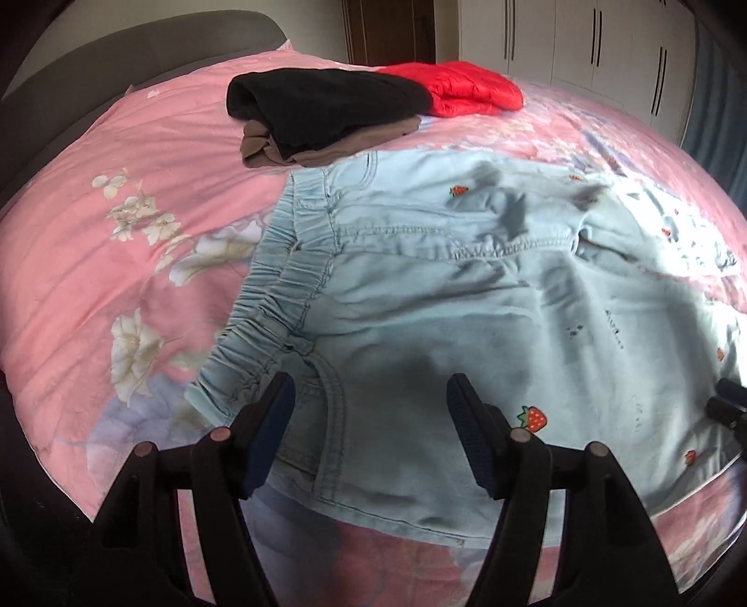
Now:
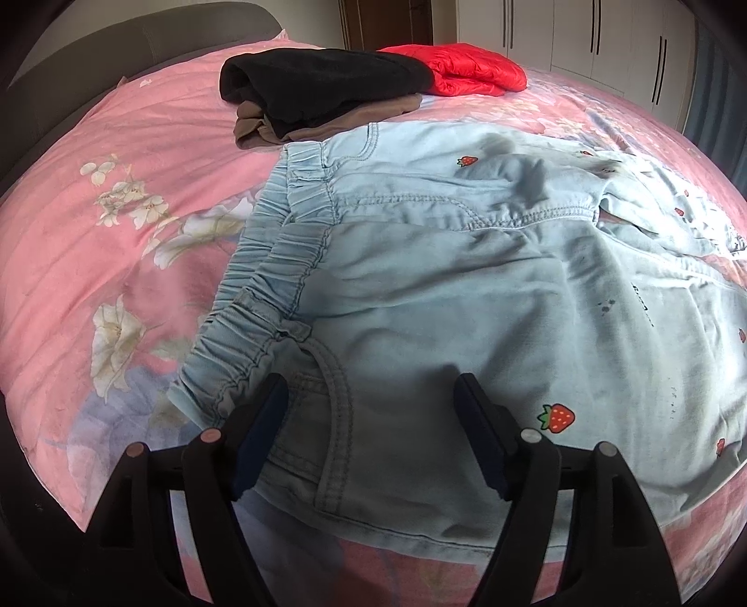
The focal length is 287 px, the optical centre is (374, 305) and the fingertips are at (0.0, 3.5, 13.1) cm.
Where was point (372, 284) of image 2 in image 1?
[368, 307]
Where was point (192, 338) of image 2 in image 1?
[209, 350]
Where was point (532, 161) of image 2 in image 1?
[516, 195]
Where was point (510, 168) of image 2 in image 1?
[496, 201]
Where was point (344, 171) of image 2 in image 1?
[345, 201]
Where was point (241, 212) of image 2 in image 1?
[251, 235]
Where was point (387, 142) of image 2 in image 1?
[385, 171]
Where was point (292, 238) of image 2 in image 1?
[299, 265]
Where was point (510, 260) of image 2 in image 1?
[489, 288]
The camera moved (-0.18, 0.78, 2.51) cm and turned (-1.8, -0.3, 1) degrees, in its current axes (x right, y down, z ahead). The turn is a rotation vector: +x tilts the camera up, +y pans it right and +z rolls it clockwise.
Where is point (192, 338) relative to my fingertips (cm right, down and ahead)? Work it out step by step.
Same point in image 1: (209, 350)
Lens distortion: too large to triangulate
Depth ~ 13.7 cm
Right of the camera ~ -10.2 cm
Down from the camera ~ 1.9 cm
From the fingertips = (right, down, depth) - fingertips = (-10.2, 1.9, 13.7) - (0.0, 3.5, 13.1) = (-10.2, -1.6, 0.6) cm
Between the fingers? no
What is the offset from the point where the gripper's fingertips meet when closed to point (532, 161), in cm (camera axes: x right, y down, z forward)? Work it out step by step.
Same point in image 1: (516, 195)
Lens distortion: too large to triangulate
Depth ~ 15.7 cm
Right of the camera ~ 10.9 cm
Down from the camera ~ -9.9 cm
From the fingertips = (right, down, depth) - fingertips = (10.9, -9.9, 15.7) - (0.0, 3.5, 13.1) = (10.9, -13.4, 2.6) cm
Between the fingers? no
